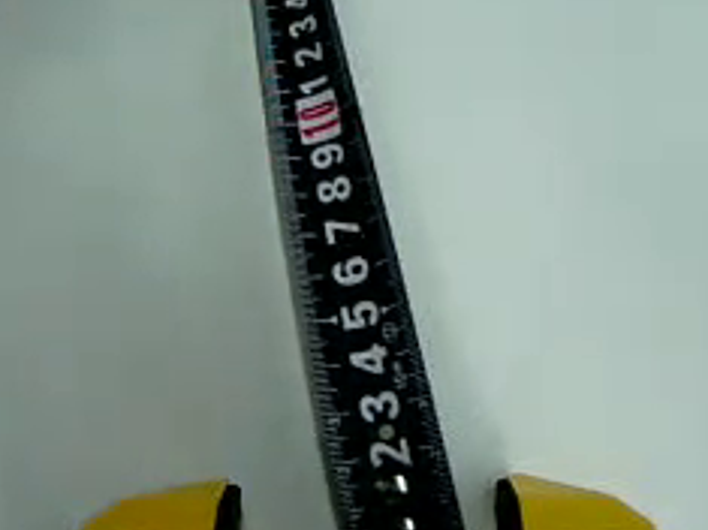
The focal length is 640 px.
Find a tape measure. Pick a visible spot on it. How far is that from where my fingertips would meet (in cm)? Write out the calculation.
Where the fingertips would meet: at (392, 475), depth ≈ 12.5 cm
Tape measure: at (378, 426), depth ≈ 12.0 cm
Forward = object depth − fingertip depth = 12.0 − 12.5 = -0.5 cm
Right of the fingertips ≈ -0.3 cm
Down from the fingertips ≈ -1.4 cm
Distance = √(forward² + right² + down²) = √((-0.5)² + (-0.3)² + (-1.4)²) = 1.5 cm
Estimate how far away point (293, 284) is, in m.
0.15
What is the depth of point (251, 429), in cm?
13.4
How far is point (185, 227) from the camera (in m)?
0.15
